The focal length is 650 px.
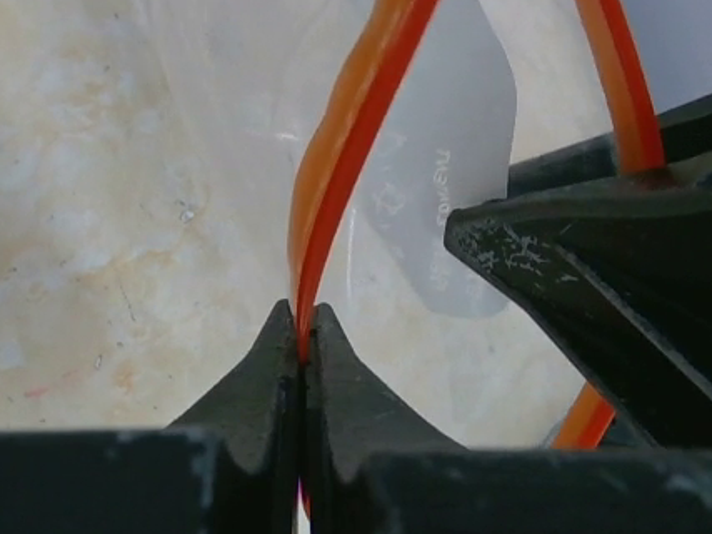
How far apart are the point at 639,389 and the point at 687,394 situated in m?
0.011

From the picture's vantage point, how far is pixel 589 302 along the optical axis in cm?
14.6

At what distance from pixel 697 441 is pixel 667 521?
121 mm

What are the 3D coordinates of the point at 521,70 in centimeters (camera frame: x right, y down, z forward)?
(13.0, -15.5, 52.0)

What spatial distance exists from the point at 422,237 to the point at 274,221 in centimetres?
11.5

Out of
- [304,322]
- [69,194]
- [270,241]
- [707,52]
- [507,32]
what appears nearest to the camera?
[304,322]

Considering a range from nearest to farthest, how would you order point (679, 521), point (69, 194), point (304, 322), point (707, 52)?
point (679, 521) < point (304, 322) < point (69, 194) < point (707, 52)

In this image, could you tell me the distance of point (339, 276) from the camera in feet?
1.286

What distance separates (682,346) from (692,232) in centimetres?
2.5

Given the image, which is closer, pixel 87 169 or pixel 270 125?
pixel 87 169

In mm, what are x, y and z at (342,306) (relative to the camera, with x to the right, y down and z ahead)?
(-9, 23, 392)

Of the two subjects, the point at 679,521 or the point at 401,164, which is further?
the point at 401,164

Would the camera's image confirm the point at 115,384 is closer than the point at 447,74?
Yes

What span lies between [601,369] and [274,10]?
0.993 ft

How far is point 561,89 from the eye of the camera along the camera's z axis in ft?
1.807

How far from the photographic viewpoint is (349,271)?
0.398 metres

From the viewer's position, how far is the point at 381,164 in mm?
419

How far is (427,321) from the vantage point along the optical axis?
0.435 m

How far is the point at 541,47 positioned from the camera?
53.8cm

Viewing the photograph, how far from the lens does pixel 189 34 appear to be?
0.340 meters

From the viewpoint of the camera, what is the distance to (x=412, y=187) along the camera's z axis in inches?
17.13

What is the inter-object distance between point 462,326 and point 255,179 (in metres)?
0.183

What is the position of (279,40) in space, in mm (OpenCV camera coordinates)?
(-45, -133, 377)
